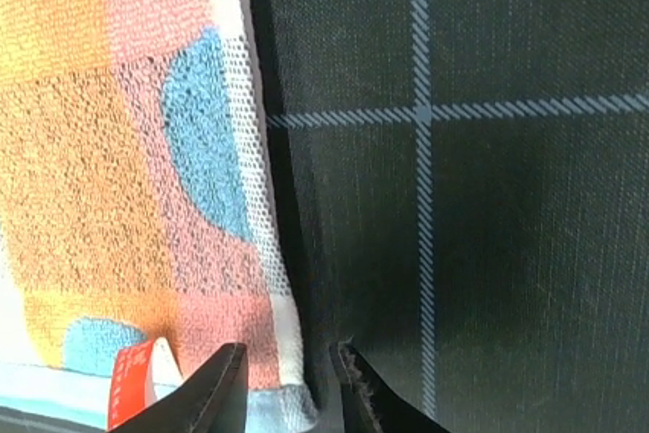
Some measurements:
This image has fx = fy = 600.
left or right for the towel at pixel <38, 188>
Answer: left
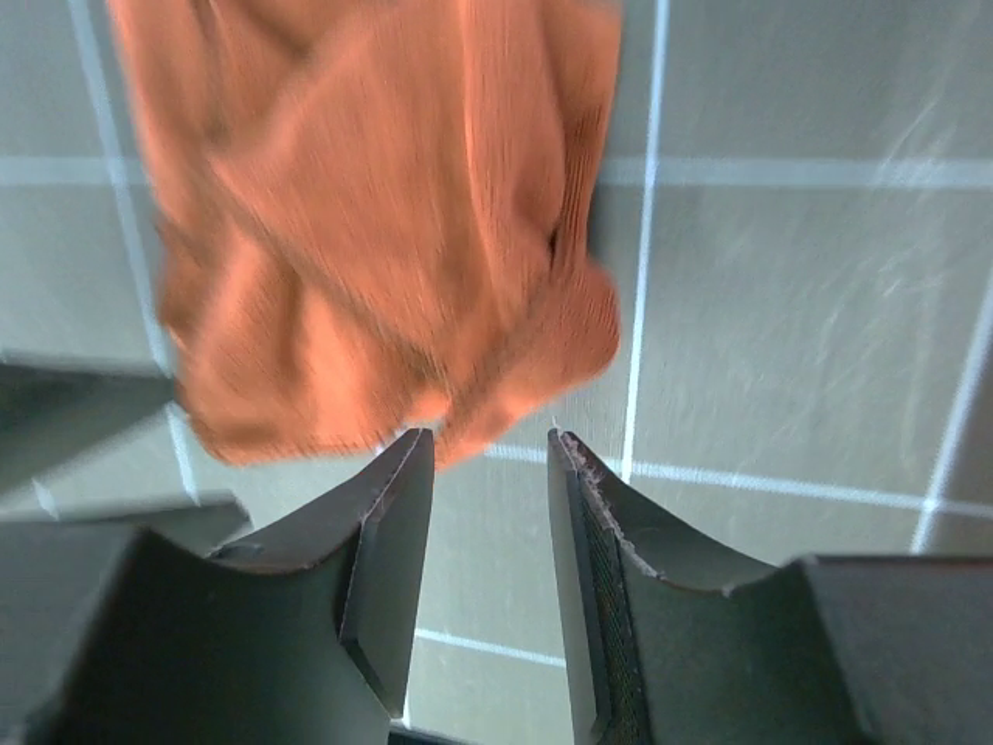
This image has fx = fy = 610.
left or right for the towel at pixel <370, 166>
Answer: left
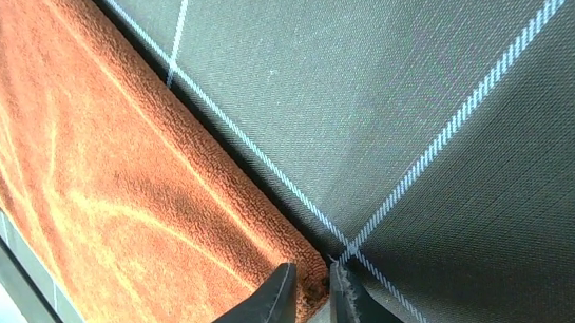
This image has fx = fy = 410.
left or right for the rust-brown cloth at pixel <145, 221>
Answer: left
